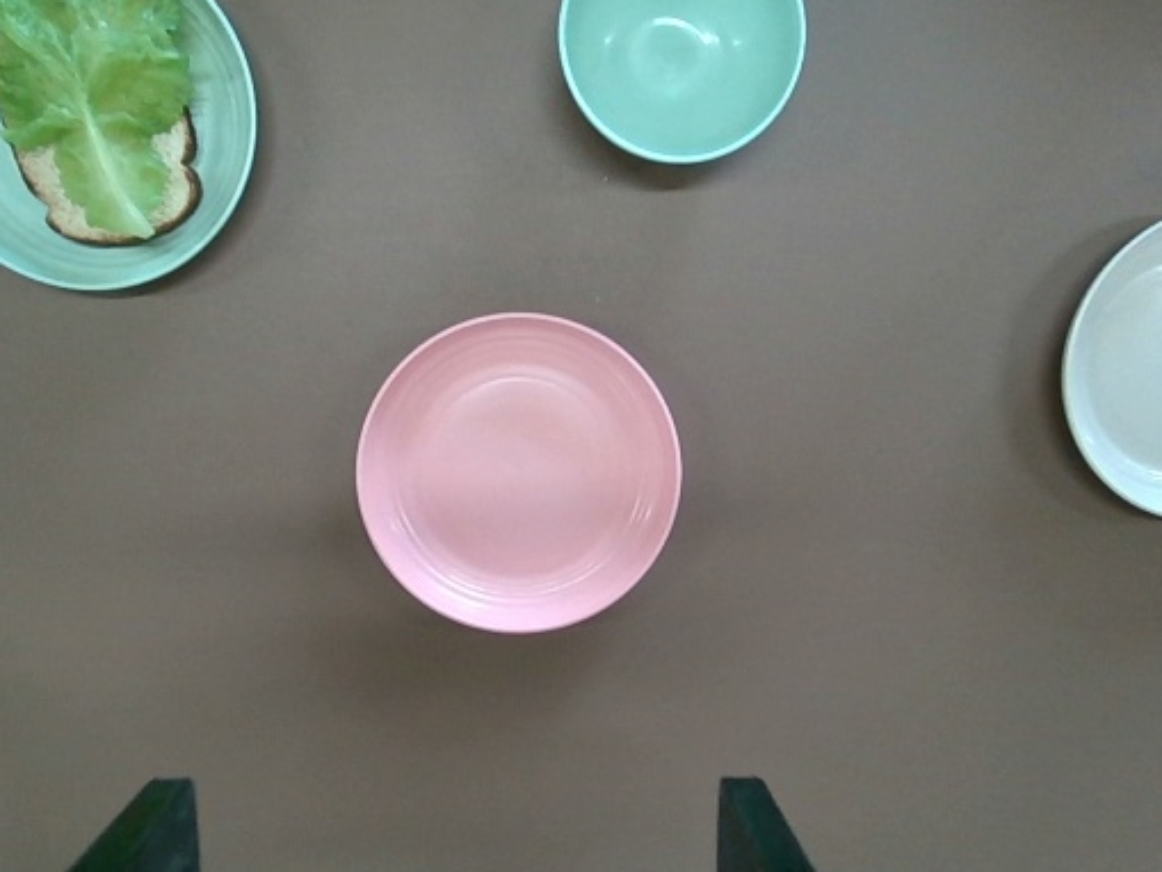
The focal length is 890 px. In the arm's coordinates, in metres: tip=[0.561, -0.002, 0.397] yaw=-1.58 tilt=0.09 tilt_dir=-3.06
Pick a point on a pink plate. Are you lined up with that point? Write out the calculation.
Pink plate: pixel (519, 471)
Going straight down, the gripper lands at: (494, 449)
Gap right in the picture ≈ 0.016 m
Gap up in the picture ≈ -0.014 m
Picture right, in the arm's axes = (cos(yaw), sin(yaw)) = (cos(-1.58), sin(-1.58)) = (-0.009, -1.000)
Picture up, in the arm's axes = (-sin(yaw), cos(yaw)) = (1.000, -0.009)
Move = gap right · picture right + gap up · picture up = 0.016 · (-0.009, -1.000) + (-0.014) · (1.000, -0.009) = (-0.014, -0.016) m
New position = tip + move = (0.561, -0.002) + (-0.014, -0.016) = (0.547, -0.018) m
Distance to move = √((-0.014)² + (-0.016)²) = 0.021 m
Lined up (within 0.02 m)? 0.021 ≥ 0.02, so no
